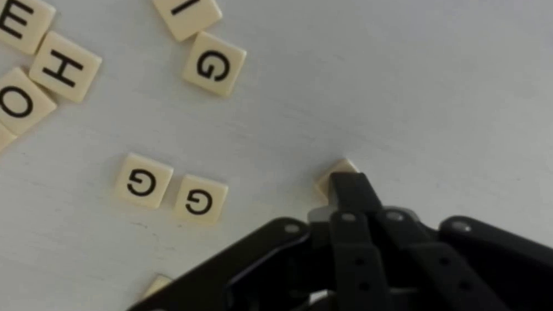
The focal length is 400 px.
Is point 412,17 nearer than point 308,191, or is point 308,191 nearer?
point 412,17

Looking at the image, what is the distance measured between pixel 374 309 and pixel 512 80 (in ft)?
0.439

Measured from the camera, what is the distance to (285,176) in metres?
0.171

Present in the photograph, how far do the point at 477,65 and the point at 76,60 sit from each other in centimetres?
15.4

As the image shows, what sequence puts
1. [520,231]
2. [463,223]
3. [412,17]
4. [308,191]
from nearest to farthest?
[463,223] → [412,17] → [308,191] → [520,231]

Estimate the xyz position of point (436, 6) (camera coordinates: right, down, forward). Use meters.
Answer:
(0.061, -0.057, 0.154)

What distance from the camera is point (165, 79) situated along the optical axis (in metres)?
0.150

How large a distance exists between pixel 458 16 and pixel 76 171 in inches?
6.29

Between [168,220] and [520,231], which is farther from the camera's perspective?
[520,231]

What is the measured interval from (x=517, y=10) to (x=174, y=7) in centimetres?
13.1

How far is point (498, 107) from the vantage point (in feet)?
0.565

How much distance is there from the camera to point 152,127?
0.510 feet

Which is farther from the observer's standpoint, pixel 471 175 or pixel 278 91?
pixel 471 175

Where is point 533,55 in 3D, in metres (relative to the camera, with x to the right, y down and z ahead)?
(0.106, -0.041, 0.166)

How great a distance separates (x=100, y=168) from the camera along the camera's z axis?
159 mm

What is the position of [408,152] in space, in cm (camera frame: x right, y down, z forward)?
(5.7, -0.1, 17.5)

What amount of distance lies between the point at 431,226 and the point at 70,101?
163mm

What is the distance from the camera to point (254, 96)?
0.515 feet

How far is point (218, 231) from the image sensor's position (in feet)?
0.578

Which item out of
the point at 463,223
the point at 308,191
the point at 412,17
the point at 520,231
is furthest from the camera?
the point at 520,231

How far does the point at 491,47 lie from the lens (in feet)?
0.532

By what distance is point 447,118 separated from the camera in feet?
0.562
